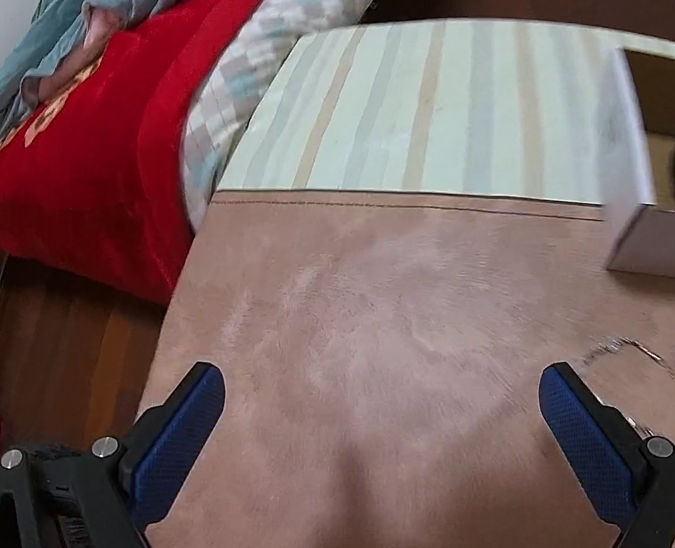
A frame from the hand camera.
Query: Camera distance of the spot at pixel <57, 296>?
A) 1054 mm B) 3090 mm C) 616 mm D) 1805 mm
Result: A) 1054 mm
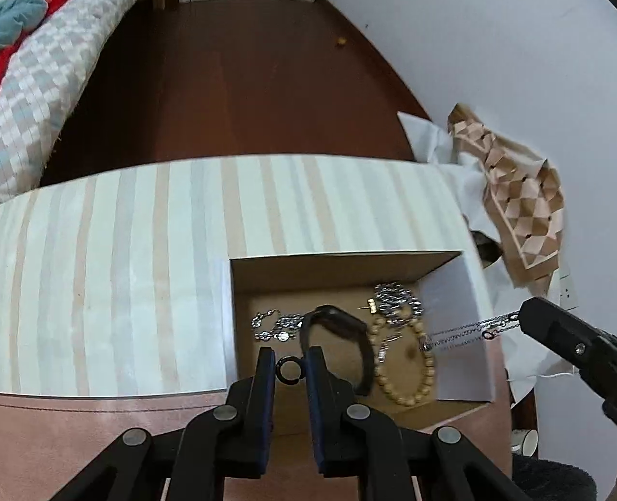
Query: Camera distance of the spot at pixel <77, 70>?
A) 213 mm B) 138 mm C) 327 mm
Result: C) 327 mm
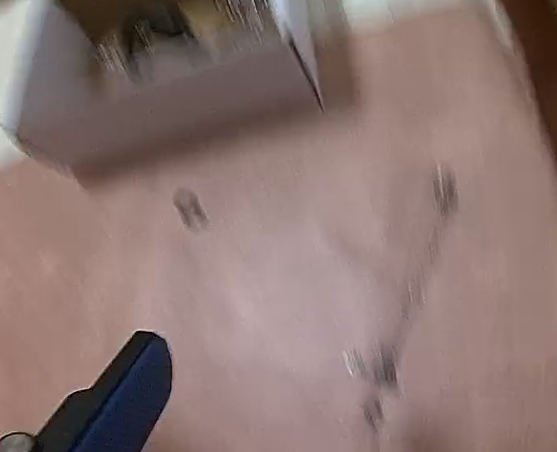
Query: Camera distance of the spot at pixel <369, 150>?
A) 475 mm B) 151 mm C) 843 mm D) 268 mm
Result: D) 268 mm
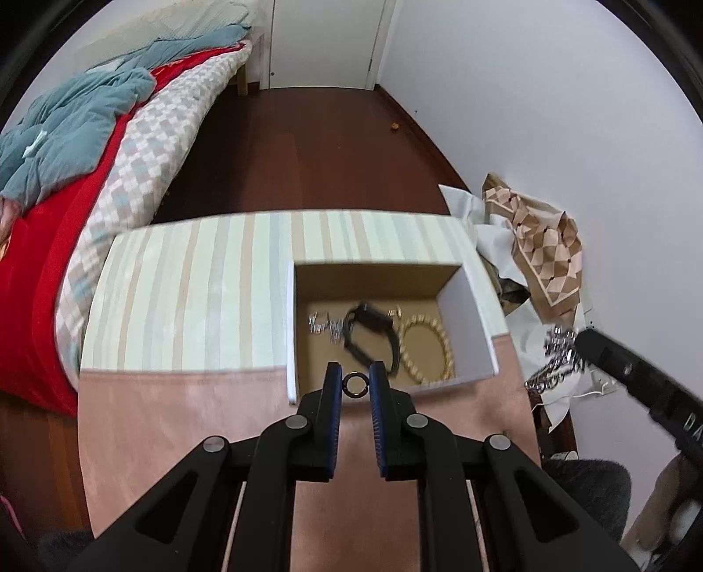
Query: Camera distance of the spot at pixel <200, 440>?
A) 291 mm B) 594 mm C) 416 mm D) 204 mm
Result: D) 204 mm
